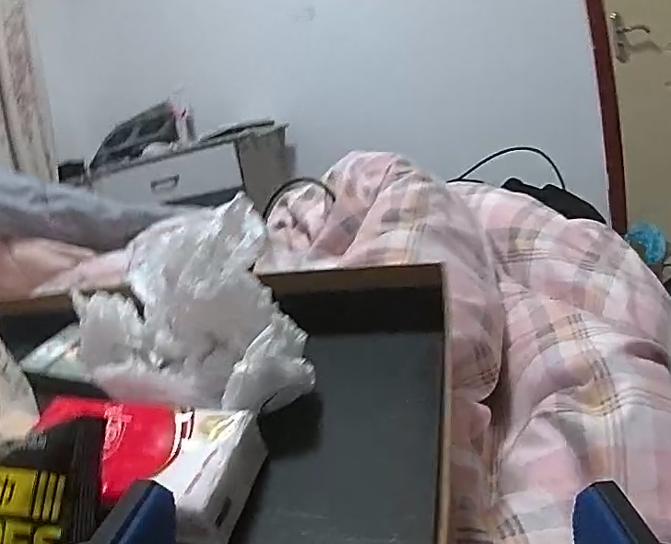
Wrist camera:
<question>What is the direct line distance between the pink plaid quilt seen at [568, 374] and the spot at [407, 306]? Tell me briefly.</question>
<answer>About 97 millimeters, straight-line.</answer>
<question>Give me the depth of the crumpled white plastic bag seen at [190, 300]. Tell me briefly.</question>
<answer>Close to 246 millimeters.</answer>
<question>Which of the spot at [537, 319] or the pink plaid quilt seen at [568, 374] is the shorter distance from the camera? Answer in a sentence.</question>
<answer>The pink plaid quilt seen at [568, 374] sits closer.</answer>
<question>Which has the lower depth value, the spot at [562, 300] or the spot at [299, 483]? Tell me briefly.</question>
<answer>the spot at [299, 483]</answer>
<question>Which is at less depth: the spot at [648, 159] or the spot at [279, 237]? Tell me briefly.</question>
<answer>Closer: the spot at [279, 237]</answer>
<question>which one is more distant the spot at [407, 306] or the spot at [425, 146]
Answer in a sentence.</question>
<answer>The spot at [425, 146] is the farther one.</answer>
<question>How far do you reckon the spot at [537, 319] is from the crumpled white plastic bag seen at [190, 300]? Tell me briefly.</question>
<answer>roughly 240 millimeters</answer>
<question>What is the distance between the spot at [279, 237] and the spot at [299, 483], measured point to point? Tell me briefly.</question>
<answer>409 millimeters or so.</answer>
